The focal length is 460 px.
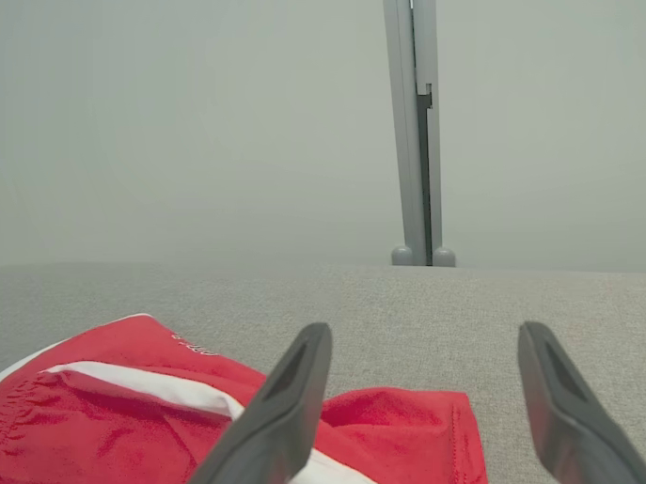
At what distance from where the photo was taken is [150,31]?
0.807 m

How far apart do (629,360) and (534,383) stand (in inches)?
10.42

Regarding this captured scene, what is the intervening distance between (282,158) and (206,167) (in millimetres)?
145

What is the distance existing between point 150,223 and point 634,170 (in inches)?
33.73

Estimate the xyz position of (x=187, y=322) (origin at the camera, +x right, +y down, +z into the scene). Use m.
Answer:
(-0.114, 0.070, 0.420)

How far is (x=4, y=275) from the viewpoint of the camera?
24.54 inches

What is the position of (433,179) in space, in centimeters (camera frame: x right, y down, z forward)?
(17.8, -10.1, 74.7)

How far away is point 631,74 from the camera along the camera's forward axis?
580 millimetres

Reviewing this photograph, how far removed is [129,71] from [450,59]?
520 millimetres

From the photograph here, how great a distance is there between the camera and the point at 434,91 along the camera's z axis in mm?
690

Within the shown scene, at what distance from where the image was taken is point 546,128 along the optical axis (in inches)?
25.53

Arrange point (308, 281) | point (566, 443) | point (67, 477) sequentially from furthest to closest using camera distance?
point (308, 281), point (67, 477), point (566, 443)

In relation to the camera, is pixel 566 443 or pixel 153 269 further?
pixel 153 269

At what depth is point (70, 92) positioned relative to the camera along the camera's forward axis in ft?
2.967

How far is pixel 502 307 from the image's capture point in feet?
1.213

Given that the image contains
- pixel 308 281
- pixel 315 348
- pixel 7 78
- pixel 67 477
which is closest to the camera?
pixel 315 348

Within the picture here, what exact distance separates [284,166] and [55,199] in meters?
0.499

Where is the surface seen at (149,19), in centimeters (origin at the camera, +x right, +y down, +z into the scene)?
(-25.5, -33.4, 79.7)

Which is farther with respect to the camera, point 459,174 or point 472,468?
point 459,174

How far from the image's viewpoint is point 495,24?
62.4 centimetres

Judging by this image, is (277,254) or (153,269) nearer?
(153,269)

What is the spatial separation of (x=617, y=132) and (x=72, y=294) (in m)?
0.707

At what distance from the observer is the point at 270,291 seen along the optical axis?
1.506 ft
